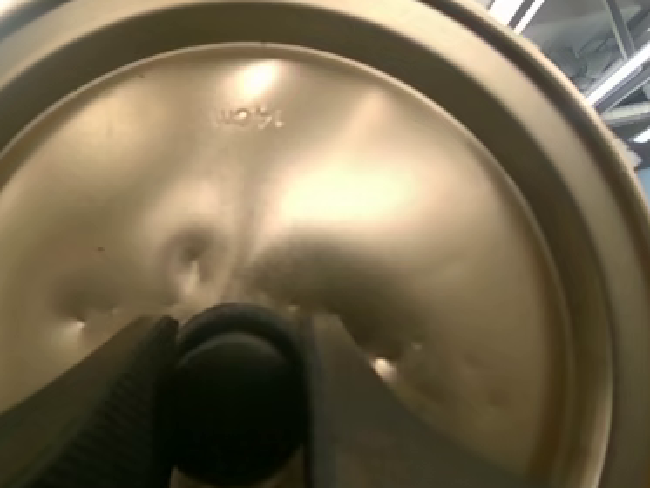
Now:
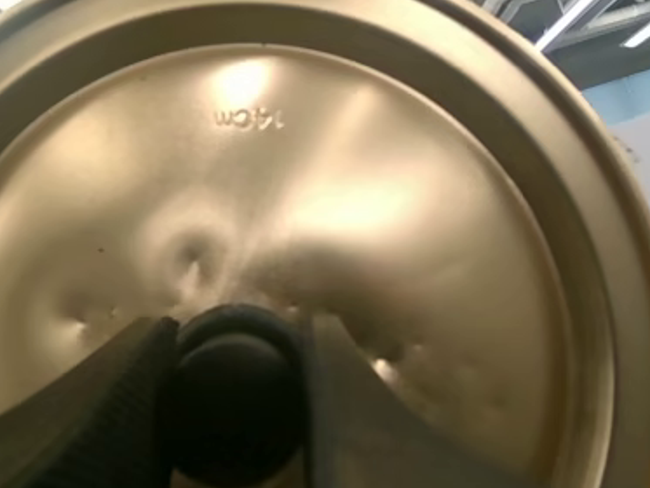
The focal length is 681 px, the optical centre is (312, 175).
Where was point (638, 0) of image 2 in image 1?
[649, 98]
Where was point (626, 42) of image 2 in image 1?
[636, 137]
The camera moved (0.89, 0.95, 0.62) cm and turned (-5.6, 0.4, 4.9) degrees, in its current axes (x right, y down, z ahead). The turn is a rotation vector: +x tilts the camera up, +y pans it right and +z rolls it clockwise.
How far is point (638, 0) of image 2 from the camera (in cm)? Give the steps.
Same point in image 1: (649, 98)
Lens distortion: small
Corrected for the turn = (649, 98) rotated by (5.6, -0.4, -4.9) degrees = (638, 1)
Shift in y = 1 - 0 = 1 px, too small to triangulate
Depth by eye ≈ 436.4 cm
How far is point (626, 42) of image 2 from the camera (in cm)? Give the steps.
Same point in image 1: (636, 137)
Lens distortion: small
Corrected for the turn = (636, 137) rotated by (5.6, -0.4, -4.9) degrees = (627, 42)
Shift in x = 627 - 626 = 1 px, too small to triangulate
Depth by eye ≈ 469.6 cm
